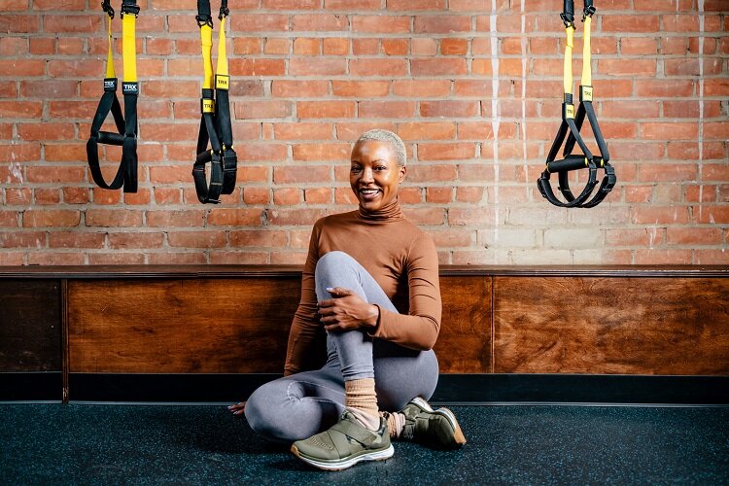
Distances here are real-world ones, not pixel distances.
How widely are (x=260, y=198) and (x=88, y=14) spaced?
103 centimetres

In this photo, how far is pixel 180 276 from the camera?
235 centimetres

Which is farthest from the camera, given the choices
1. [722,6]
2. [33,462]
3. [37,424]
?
[722,6]

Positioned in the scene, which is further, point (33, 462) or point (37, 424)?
point (37, 424)

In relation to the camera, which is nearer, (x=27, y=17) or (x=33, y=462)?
(x=33, y=462)

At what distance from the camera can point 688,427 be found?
7.02 feet

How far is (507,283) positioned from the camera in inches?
92.1

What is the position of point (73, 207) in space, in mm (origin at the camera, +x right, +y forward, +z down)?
(-1215, 2598, -148)

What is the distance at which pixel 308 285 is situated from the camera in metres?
2.08

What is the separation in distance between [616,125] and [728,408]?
117cm

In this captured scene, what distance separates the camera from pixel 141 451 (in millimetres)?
1891

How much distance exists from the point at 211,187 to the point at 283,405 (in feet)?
2.33

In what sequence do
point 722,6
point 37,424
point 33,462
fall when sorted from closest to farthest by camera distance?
point 33,462
point 37,424
point 722,6

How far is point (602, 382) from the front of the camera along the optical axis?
2.35 metres

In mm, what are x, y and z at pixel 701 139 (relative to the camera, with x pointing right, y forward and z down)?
(1385, 2559, -426)

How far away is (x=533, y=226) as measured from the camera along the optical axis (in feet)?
8.47

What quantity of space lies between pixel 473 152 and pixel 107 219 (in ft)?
5.09

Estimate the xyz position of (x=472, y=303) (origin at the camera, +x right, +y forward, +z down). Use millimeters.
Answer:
(408, 2344, 229)

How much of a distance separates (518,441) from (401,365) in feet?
1.55

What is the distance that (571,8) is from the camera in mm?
2020

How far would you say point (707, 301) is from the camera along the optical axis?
2322mm

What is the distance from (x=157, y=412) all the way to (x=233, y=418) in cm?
30

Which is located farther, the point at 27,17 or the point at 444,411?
the point at 27,17
